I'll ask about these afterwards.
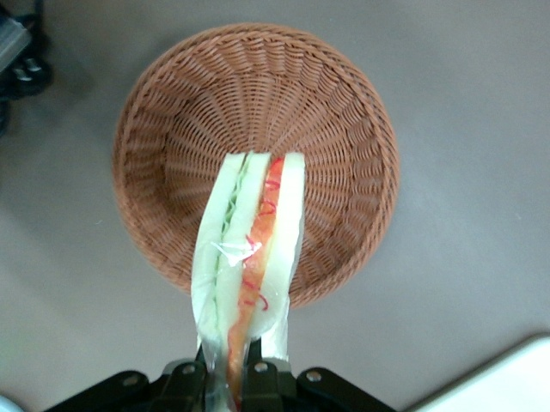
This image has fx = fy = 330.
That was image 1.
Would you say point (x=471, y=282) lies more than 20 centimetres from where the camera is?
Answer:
yep
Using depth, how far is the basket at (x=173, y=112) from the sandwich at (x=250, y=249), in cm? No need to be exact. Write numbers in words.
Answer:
twenty-seven centimetres
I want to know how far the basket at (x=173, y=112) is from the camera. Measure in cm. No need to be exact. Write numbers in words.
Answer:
thirty-six centimetres
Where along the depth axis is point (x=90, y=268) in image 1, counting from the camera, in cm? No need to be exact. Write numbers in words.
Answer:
forty-four centimetres
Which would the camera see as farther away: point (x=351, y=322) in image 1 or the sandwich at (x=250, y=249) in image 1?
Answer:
point (x=351, y=322) in image 1
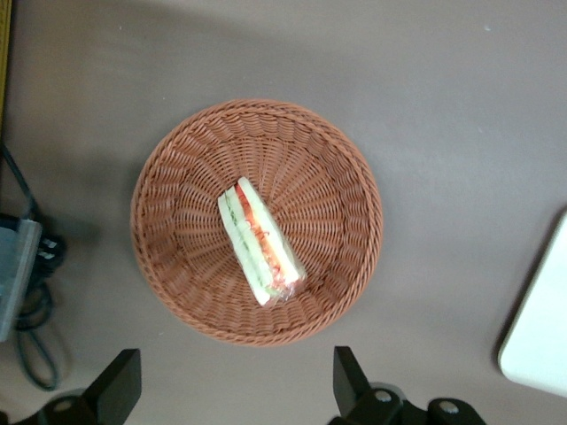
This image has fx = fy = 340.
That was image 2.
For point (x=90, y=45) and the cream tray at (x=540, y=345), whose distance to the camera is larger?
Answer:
the cream tray at (x=540, y=345)
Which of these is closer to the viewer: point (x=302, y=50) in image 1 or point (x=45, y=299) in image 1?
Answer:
point (x=302, y=50) in image 1
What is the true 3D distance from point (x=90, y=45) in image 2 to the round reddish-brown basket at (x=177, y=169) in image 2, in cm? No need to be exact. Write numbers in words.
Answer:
nineteen centimetres
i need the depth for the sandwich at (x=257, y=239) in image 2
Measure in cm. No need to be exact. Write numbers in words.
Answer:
thirty-six centimetres
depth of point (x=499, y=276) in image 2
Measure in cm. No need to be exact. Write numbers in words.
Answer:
forty-seven centimetres
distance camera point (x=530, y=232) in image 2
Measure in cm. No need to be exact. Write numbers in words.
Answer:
forty-six centimetres
